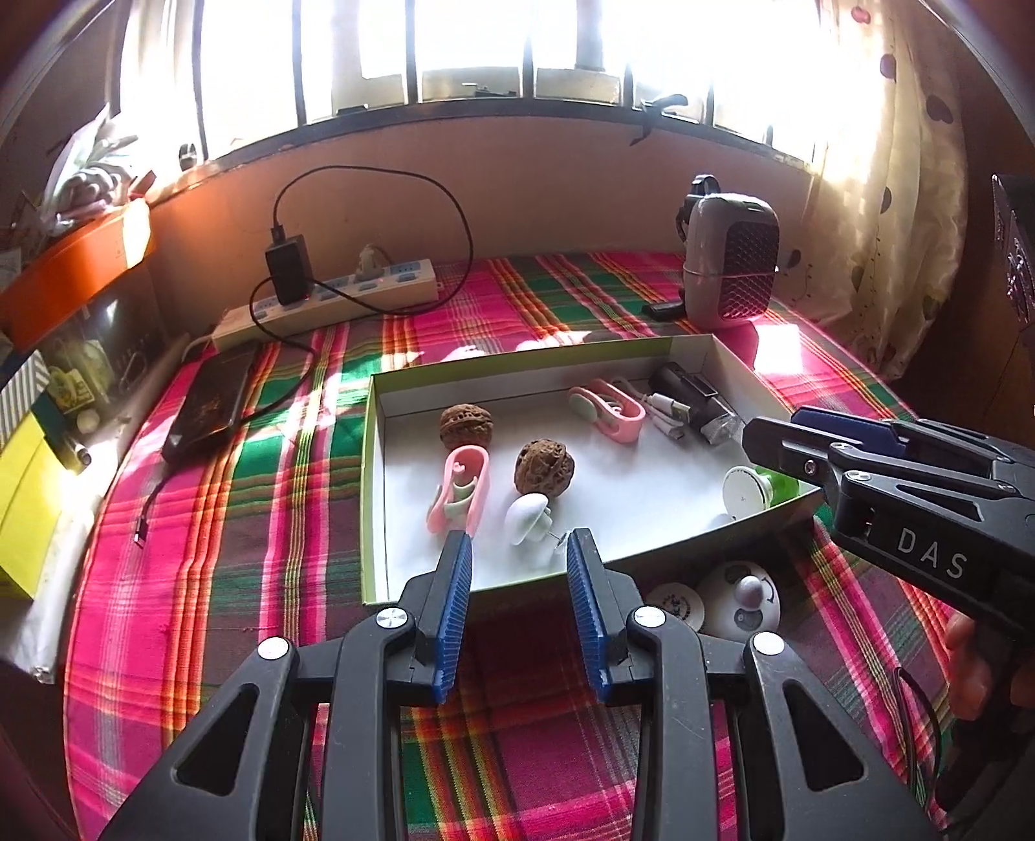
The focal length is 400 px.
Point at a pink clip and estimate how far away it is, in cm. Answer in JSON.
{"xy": [461, 495], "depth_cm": 19.3}
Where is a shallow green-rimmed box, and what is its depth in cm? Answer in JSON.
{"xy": [648, 497], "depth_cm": 20.3}
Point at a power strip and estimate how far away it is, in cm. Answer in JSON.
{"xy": [404, 284], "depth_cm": 36.5}
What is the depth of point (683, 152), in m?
0.422
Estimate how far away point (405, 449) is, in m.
0.228
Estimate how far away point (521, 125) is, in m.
0.374
